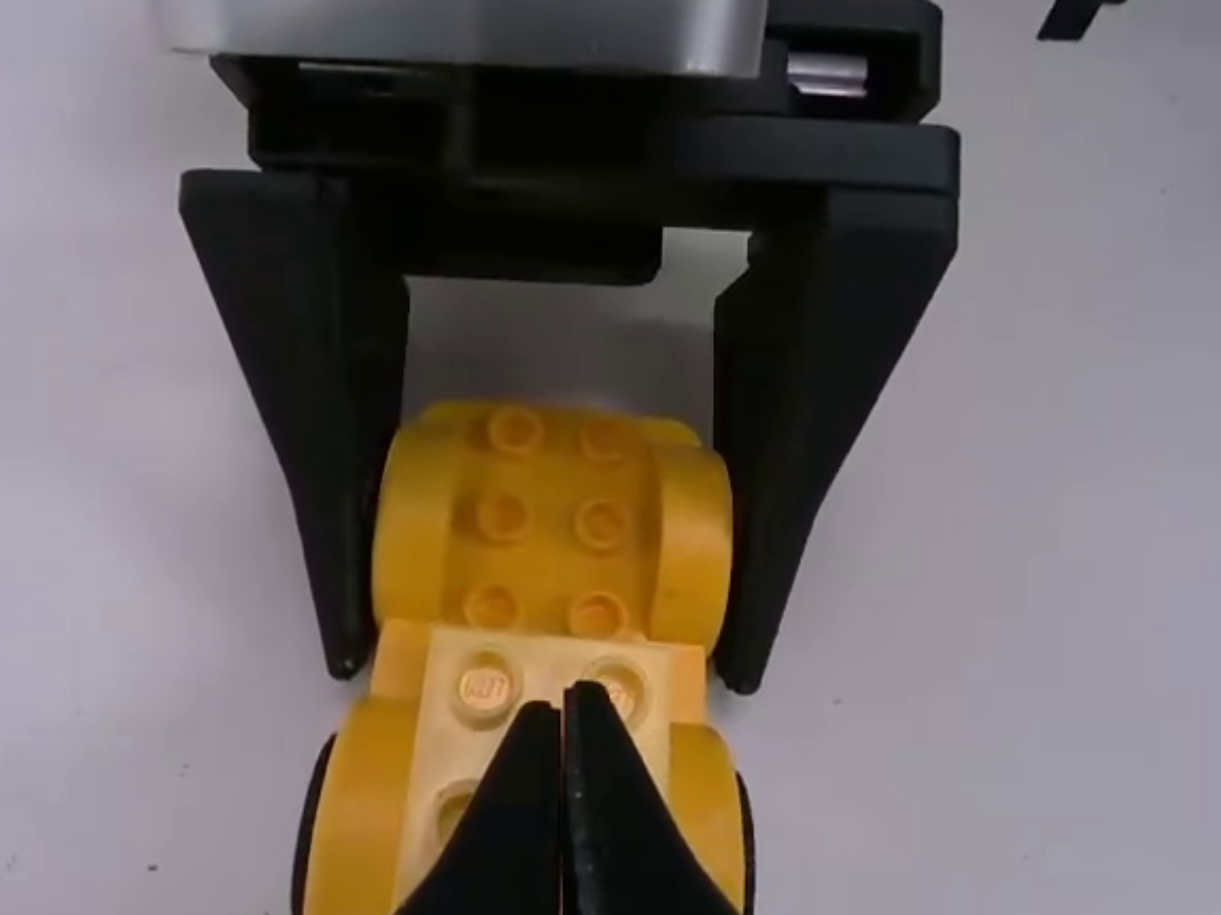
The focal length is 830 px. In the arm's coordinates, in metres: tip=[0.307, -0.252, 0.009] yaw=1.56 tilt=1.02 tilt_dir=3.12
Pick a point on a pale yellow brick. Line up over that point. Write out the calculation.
Pale yellow brick: at (553, 665)
Spot straight below the gripper: (558, 804)
Error right in the image ≈ -0.001 m
Error up in the image ≈ 0.010 m
Image right, in the arm's axes = (cos(yaw), sin(yaw)) = (cos(1.56), sin(1.56)) = (0.011, 1.000)
Image up, in the arm's axes = (-sin(yaw), cos(yaw)) = (-1.000, 0.011)
Move = error right · image right + error up · image up = -0.001 · (0.011, 1.000) + 0.010 · (-1.000, 0.011) = (-0.010, -0.001) m
New position = tip + move = (0.307, -0.252) + (-0.010, -0.001) = (0.297, -0.253) m
Length of the move = √((-0.010)² + (-0.001)²) = 0.010 m
Lined up already (within 0.02 m)? 0.010 < 0.02, so yes
